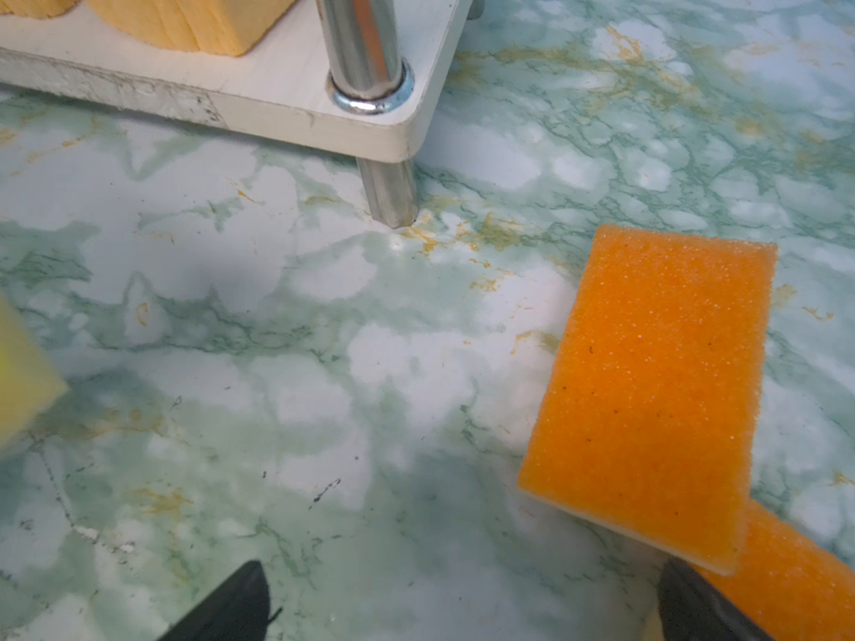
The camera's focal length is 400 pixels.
the chrome leg @ column 388, row 179 z distance from camera = 17.6cm
the bright-orange rectangular sponge @ column 645, row 427 end-to-end length = 11.4cm
the bright-orange rectangular sponge @ column 645, row 427 depth value = 13.9cm
